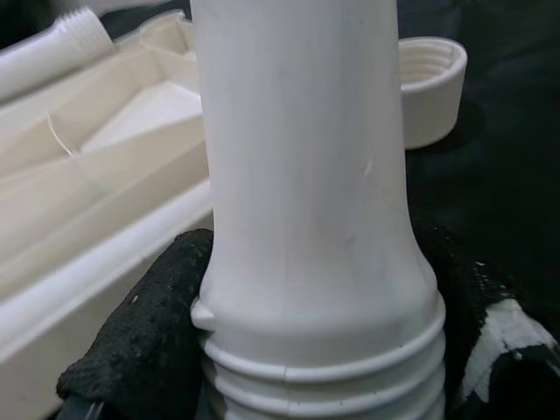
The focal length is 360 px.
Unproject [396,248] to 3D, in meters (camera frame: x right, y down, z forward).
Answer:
(0.019, 0.007, 0.062)

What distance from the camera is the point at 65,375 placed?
0.179ft

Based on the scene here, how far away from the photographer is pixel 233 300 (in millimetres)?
61

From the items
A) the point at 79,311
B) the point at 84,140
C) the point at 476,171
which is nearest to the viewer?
the point at 79,311

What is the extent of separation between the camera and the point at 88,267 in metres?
0.14

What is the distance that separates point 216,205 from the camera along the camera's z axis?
0.07m

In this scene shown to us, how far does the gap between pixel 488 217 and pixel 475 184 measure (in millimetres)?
21

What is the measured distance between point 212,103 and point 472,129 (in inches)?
6.51

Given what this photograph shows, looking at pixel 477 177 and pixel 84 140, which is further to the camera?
pixel 84 140

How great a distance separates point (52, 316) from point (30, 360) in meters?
0.01

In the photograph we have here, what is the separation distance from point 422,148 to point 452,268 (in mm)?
134

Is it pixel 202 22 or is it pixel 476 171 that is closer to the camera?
pixel 202 22

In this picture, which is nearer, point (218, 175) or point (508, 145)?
point (218, 175)

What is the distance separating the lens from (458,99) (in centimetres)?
18.1

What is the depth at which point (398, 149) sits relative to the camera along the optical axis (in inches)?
2.47

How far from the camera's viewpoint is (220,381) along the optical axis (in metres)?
0.06

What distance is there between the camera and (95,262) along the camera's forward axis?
0.14 meters

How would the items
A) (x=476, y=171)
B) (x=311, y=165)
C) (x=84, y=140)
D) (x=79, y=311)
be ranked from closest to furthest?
(x=311, y=165), (x=79, y=311), (x=476, y=171), (x=84, y=140)

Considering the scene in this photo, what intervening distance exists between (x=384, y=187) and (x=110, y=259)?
0.12m

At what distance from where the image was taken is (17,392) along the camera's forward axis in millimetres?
122

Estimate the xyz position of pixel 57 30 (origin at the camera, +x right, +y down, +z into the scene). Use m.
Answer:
(-0.228, -0.176, 0.348)

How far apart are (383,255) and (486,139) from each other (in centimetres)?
15.0

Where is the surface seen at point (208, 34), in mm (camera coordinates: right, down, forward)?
(-14, -30, 62)
